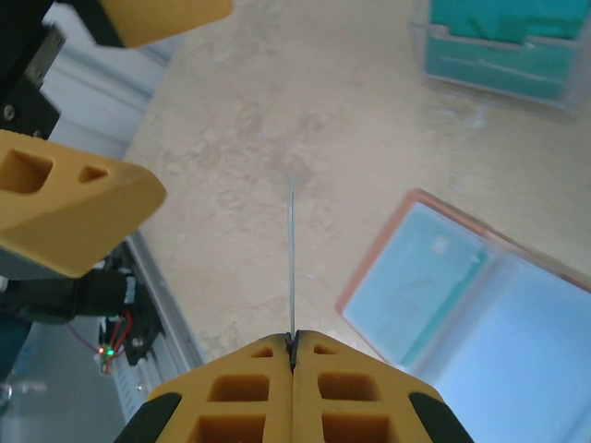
What's the length of the vector from pixel 454,236 to pixel 81,175 (centimetres)? Tell me briefly.
Answer:
About 20.1cm apart.
Need depth of pixel 454,236 from the camera. (Unit: centimetres) Tell me briefly.
Answer:
Looks like 22.0cm.
What distance separates pixel 453,352 from pixel 65,130 (centimetres)? Answer in a sentence.
Answer:
I get 70.1cm.
Is the camera more than 28cm away from pixel 453,352? Return a boolean.
Answer:
False
Range to pixel 413,77 (centimetres)? Tell me briefly.
Answer:
Depth: 28.0cm.
